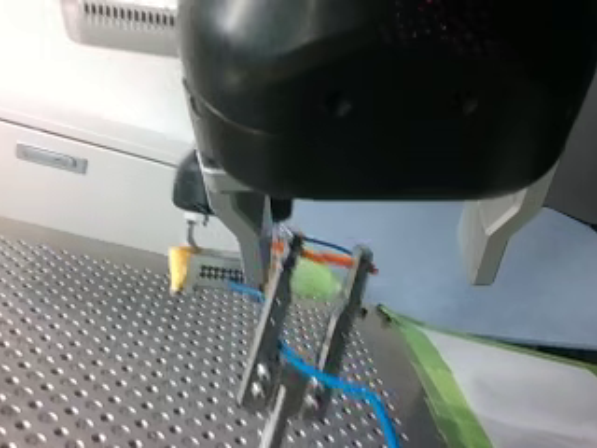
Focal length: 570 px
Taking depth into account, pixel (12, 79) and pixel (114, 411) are 912mm apart.
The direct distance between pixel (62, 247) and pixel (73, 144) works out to 525mm.
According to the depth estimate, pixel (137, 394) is 373mm from the camera.
